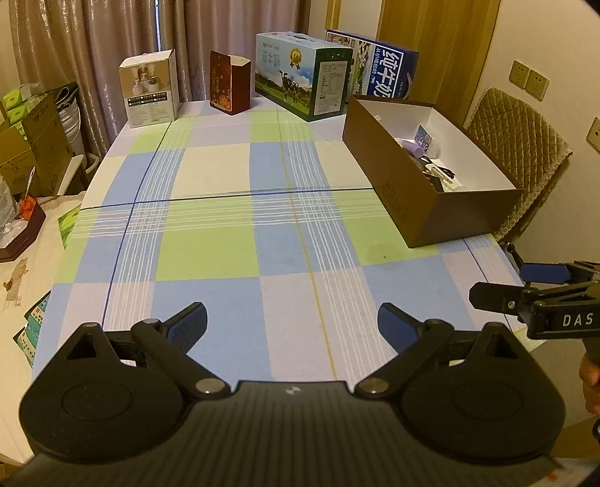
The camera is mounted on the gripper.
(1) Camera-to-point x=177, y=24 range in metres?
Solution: approx. 1.016 m
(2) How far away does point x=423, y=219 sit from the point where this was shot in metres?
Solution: approx. 0.381 m
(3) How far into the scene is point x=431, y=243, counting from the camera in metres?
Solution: approx. 0.433 m
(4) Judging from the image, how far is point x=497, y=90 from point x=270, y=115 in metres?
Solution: approx. 0.831 m
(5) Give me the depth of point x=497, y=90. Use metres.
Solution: approx. 0.707 m
